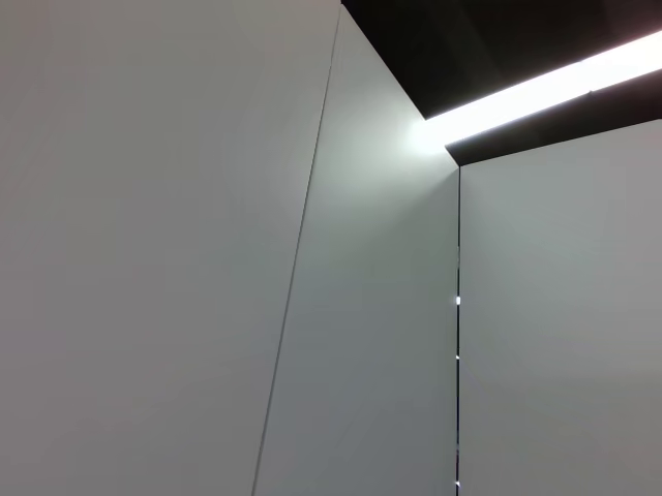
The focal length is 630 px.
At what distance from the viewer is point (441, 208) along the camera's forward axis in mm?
1087

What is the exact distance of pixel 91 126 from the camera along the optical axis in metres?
0.44

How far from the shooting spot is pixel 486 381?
3.252ft

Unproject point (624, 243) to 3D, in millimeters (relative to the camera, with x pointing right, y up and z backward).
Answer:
(444, 11, -942)

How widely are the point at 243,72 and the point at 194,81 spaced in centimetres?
7.7

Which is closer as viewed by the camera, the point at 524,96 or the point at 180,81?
the point at 180,81

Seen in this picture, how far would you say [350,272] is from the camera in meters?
0.75

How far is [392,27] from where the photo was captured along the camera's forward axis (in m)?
2.83

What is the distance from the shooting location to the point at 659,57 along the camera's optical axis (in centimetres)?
216.8

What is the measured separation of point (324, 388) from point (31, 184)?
36.9 cm

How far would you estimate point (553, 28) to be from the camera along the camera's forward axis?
8.464 ft

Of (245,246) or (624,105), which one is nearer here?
(245,246)

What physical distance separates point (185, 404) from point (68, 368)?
10.7 cm

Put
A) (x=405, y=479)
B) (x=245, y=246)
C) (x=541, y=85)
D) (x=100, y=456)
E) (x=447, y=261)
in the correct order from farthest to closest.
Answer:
1. (x=541, y=85)
2. (x=447, y=261)
3. (x=405, y=479)
4. (x=245, y=246)
5. (x=100, y=456)

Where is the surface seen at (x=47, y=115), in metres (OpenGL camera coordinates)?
(-0.180, 0.088, -0.413)

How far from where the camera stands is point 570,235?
1008 millimetres

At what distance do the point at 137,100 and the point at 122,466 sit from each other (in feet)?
0.87

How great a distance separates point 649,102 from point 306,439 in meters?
2.79

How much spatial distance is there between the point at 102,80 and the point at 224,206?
0.485ft

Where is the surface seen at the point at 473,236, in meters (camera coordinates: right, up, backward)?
(0.270, 0.026, -1.142)

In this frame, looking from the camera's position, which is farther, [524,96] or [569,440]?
[524,96]

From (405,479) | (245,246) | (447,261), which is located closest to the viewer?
(245,246)

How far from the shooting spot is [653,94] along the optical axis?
2778 millimetres
